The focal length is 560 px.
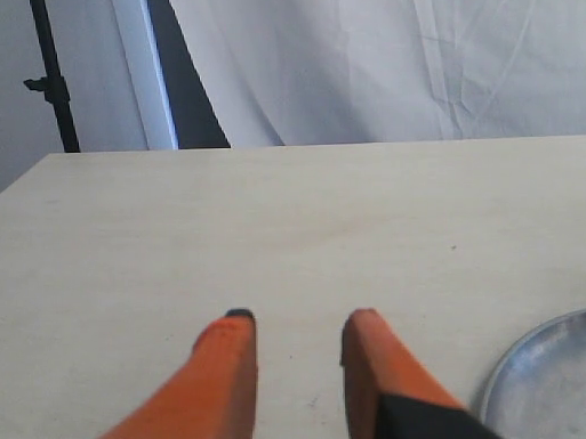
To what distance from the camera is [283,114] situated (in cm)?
84.9

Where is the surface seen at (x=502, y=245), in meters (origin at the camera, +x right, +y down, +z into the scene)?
(0.170, 0.021, 0.457)

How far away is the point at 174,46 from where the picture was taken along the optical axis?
1.052m

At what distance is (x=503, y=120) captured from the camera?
2.518ft

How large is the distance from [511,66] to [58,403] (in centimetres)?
65.2

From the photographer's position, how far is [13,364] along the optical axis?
1.268ft

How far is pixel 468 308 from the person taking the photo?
0.394 m

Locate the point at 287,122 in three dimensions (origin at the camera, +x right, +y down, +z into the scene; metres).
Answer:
(-0.009, -0.149, 0.854)

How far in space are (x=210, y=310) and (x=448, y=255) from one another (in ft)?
0.630

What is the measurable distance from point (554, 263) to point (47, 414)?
1.198 ft

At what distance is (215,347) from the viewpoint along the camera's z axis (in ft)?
0.318

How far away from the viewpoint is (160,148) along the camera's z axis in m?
1.178

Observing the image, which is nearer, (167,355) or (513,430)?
(513,430)

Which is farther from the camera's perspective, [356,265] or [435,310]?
[356,265]

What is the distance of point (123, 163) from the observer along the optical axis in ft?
2.244

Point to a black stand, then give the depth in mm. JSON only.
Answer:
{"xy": [49, 65], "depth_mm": 772}

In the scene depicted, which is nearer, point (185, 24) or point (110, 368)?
point (110, 368)
